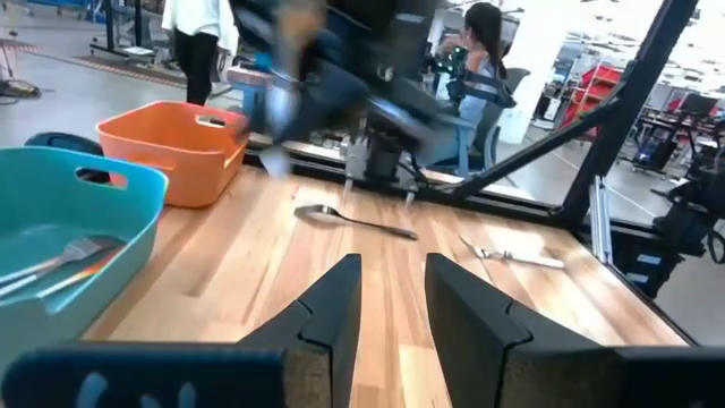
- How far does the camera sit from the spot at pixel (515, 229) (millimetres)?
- Looks like 631mm.
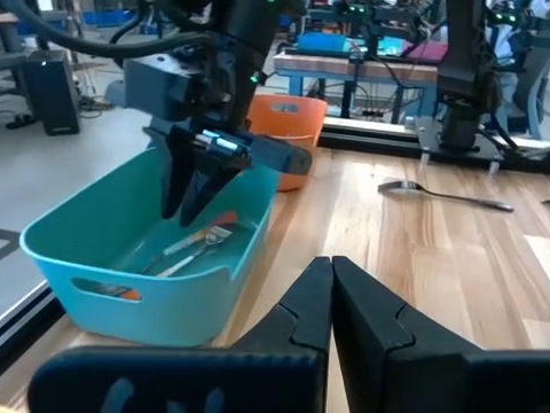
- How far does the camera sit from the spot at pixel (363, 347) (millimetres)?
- Looks like 70mm.
